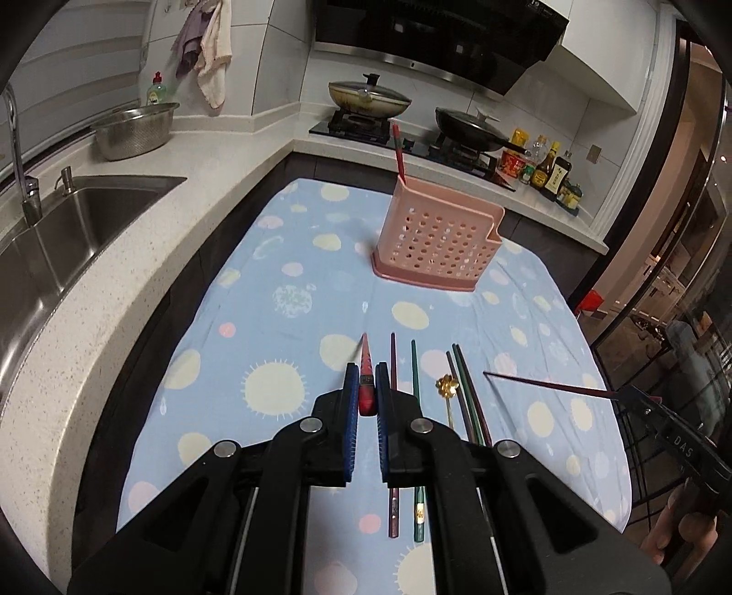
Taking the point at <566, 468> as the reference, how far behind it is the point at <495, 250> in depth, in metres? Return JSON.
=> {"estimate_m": 0.163}
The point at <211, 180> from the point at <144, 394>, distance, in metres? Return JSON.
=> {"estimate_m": 0.376}
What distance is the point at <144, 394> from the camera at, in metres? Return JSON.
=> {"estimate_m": 0.228}
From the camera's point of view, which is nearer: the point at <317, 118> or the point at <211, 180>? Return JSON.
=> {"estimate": "point at <211, 180>"}
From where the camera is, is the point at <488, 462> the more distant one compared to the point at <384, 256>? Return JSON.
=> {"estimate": false}
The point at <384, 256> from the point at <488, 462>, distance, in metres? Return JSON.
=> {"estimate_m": 0.363}
